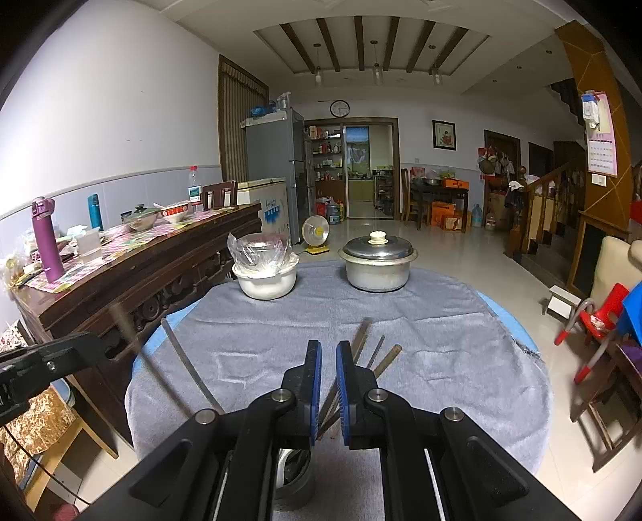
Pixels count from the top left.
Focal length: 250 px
what is distance of the holder seen at (295, 481) to the camera
A. 0.15 m B. 0.03 m C. 0.07 m
Answer: A
Is distance camera to the spot at (283, 182) smaller than 6 m?
A. Yes B. No
Answer: A
I'd like to know the distance between the holder seen at (295, 481) and the spot at (164, 188).
A. 2.06 m B. 4.30 m
Answer: A
Work out how far the spot at (514, 348) is from the camera's viewpoint.
A. 0.38 m B. 0.65 m C. 1.13 m
Answer: A
From the camera's point of view, is the spot at (329, 492) more than 0.5 m away?
A. Yes B. No
Answer: B
